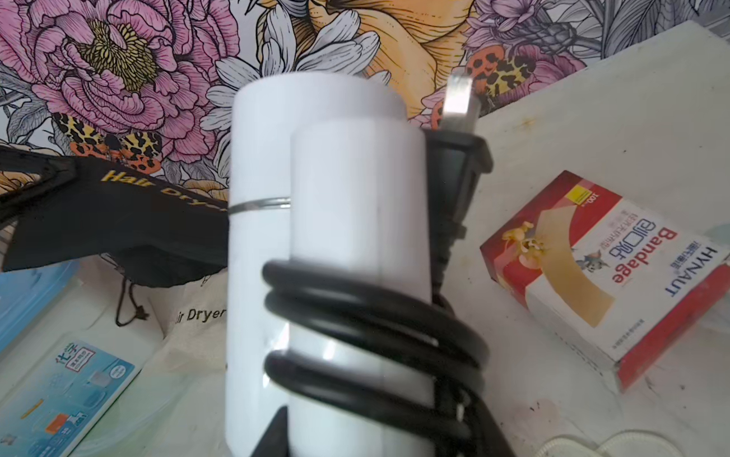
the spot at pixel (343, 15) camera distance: 461 mm
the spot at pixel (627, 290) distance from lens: 252 mm
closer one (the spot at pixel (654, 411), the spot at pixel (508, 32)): the spot at pixel (654, 411)
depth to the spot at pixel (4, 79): 529 mm
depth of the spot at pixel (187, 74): 521 mm
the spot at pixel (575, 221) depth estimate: 300 mm
